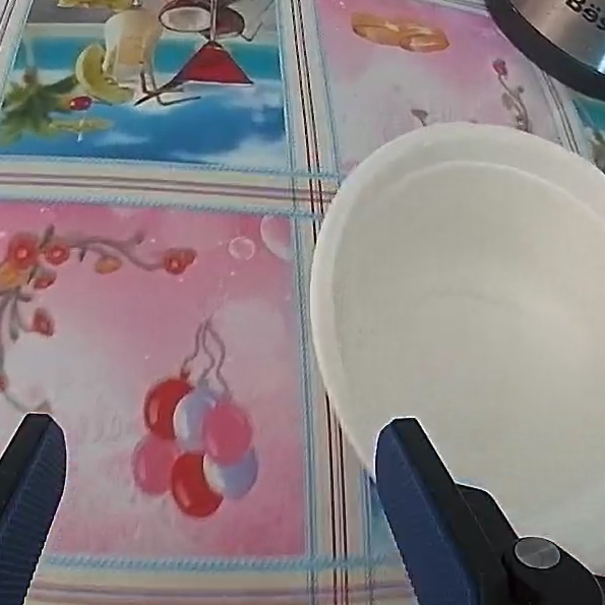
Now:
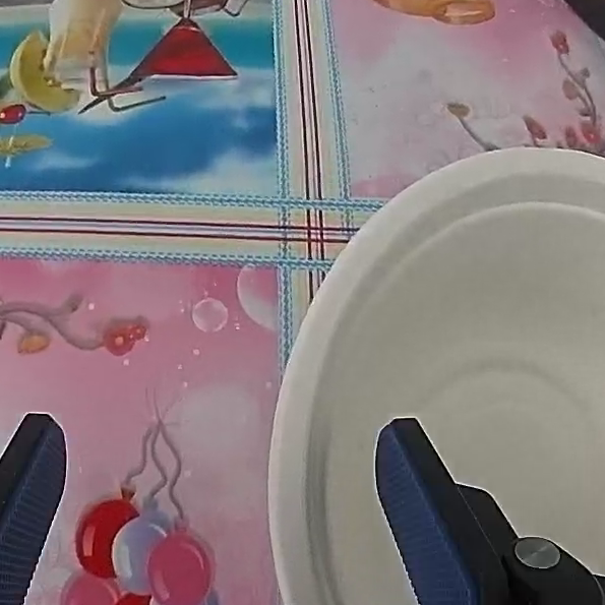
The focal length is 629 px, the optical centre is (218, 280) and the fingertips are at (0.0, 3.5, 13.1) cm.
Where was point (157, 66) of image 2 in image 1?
[192, 74]
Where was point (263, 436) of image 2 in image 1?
[286, 336]
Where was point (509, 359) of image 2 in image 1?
[467, 286]
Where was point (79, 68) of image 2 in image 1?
[132, 73]
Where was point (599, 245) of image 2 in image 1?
[527, 198]
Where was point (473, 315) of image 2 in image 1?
[435, 247]
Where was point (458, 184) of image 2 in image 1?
[412, 145]
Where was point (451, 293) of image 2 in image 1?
[418, 224]
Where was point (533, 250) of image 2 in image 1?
[477, 201]
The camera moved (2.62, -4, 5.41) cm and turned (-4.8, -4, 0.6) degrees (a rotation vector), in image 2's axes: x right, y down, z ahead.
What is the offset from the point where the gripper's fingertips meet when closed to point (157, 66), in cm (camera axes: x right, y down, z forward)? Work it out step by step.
Match in image 1: (192, 74)
Lens distortion: small
With the camera's turn undone = (192, 74) rotated by (4.8, 4, -0.6) degrees = (233, 14)
Shift in x = 233 − 157 = 76 px
Pixels from centre = 233 − 218 = 15 px
Depth = (focal length × move right − pixels from centre × move ahead) / shift = (629 × 2.62 − 15 × 5.41) / 76 = (1647.98 − 81.15) / 76 = 1566.83 / 76 = 20.6 cm
Right of the camera ≈ -2.1 cm
Down from the camera ≈ -7.4 cm
Offset = (right, down, depth) − fingertips = (-2.1, -7.4, 20.6) − (0.0, 3.5, 13.1) = (-2.1, -10.9, 7.5) cm
Is that point where the fingertips would close? no
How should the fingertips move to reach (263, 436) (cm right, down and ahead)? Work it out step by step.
Match in image 1: (286, 336)
Lens distortion: small
With the camera's turn undone = (286, 336) rotated by (4.8, 4, -0.6) degrees = (331, 282)
Shift in y = 282 − 436 = -154 px
Pixels from centre = 282 − 280 = 2 px
Depth = (focal length × move down − pixels from centre × move ahead) / shift = (629 × (-4) − 2 × 5.41) / (-154) = (-2516 − 10.82) / (-154) = -2526.82 / (-154) = 16.4 cm
Right of the camera = (x − centre x) × depth / focal length = (263 − 218) × 16.4 / 629 = 1.2 cm
Down from the camera = (y − centre y) × depth / focal length = (436 − 280) × 16.4 / 629 = 4.1 cm
Offset = (right, down, depth) − fingertips = (1.2, 4.1, 16.4) − (0.0, 3.5, 13.1) = (1.2, 0.6, 3.3) cm
Is that point where the fingertips would close? no
